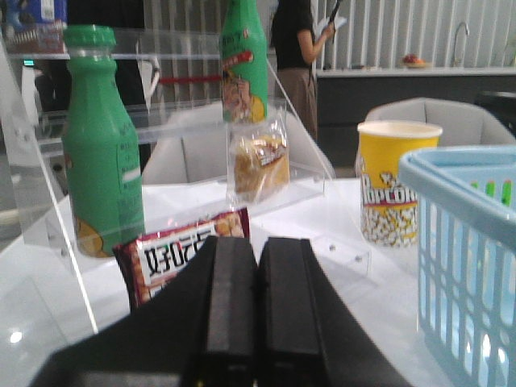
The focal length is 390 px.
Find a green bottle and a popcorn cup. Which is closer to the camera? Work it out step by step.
Green bottle: pixel (99, 137), depth ≈ 34.5 cm
Popcorn cup: pixel (389, 217), depth ≈ 59.9 cm
Depths: 34.5 < 59.9
Closer: green bottle
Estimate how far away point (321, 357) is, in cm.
6.9
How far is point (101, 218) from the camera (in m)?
0.36
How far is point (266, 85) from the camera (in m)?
0.55
